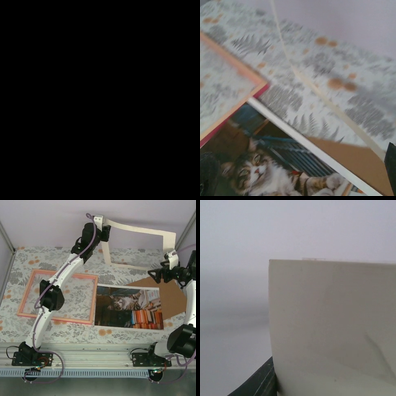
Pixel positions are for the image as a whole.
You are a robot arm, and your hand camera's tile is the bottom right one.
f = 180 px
**Question:** Between the spot at pixel (217, 381) and the spot at pixel (303, 242), which is nearer the lens?
1: the spot at pixel (217, 381)
2: the spot at pixel (303, 242)
**Answer:** 2

**Question:** Between the spot at pixel (244, 265) and the spot at pixel (332, 239), how far is it?
1: 22 cm
2: 12 cm
3: 82 cm
4: 43 cm
**Answer:** 2

**Question:** Is it the case that the spot at pixel (244, 265) is closer to the camera than the spot at pixel (228, 223)?
1: Yes
2: No
**Answer:** 2

**Question:** Can you tell how far the spot at pixel (246, 289) is from the camera?
1: 23 cm
2: 71 cm
3: 40 cm
**Answer:** 1

**Question:** Say the depth of the spot at pixel (332, 239).
1: 23 cm
2: 33 cm
**Answer:** 1

**Question:** What depth does the camera see the spot at pixel (220, 293) at?
1: 63 cm
2: 37 cm
3: 22 cm
4: 108 cm
**Answer:** 3

**Question:** I'd like to know the distance between the spot at pixel (228, 223) and the spot at pixel (303, 242).
1: 17 cm
2: 8 cm
3: 4 cm
**Answer:** 2

